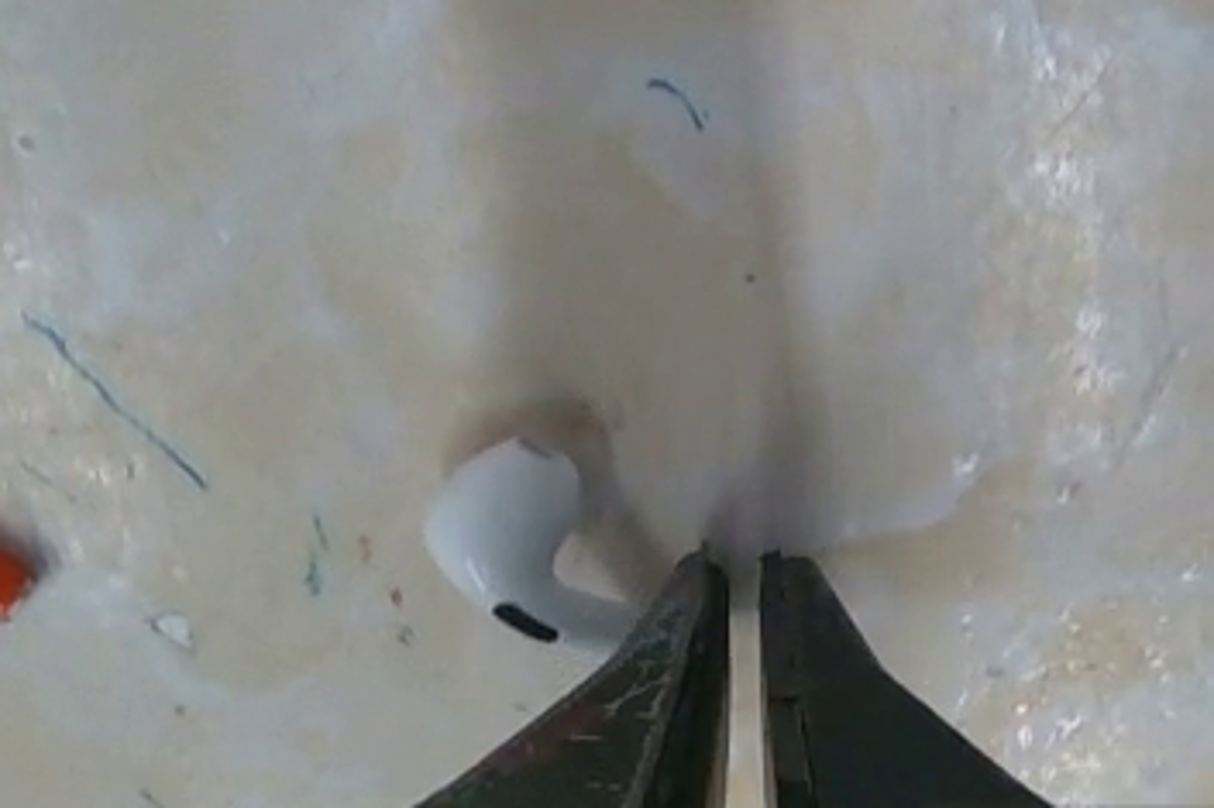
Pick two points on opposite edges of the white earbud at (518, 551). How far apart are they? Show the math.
Physical size: about 2.1 cm
Edge pixels: (481, 454), (553, 640)
Apparent size = sqrt((553 - 481)^2 + (640 - 454)^2) = 199 px
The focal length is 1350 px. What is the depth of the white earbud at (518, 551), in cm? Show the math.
Depth = focal length * physical size / apparent size = 1350 * 2.1 / 199 = 14.2 cm
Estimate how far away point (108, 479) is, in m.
0.14
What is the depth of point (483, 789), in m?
0.08
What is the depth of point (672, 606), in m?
0.12
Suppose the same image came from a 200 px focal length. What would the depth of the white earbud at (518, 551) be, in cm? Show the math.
Depth = focal length * physical size / apparent size = 200 * 2.1 / 199 = 2.1 cm
